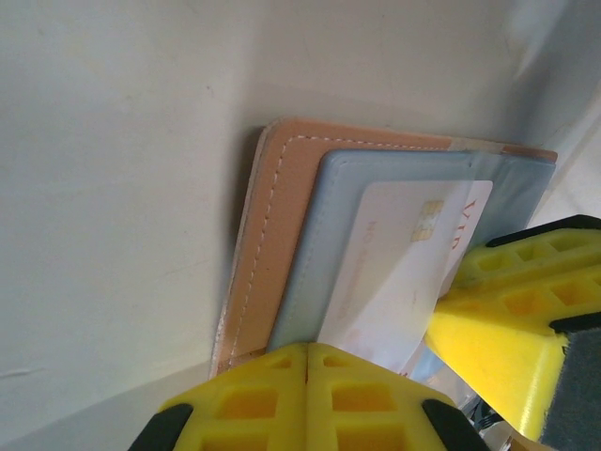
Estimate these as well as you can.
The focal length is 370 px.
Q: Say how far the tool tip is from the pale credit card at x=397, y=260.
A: 35 mm.
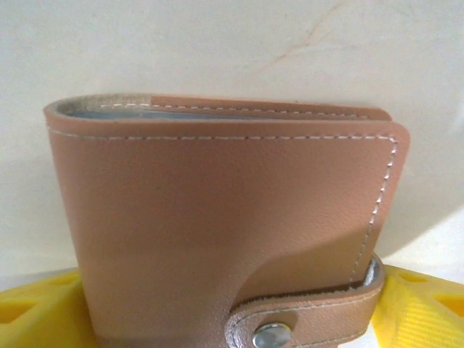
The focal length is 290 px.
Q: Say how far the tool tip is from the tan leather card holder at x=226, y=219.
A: 42 mm.
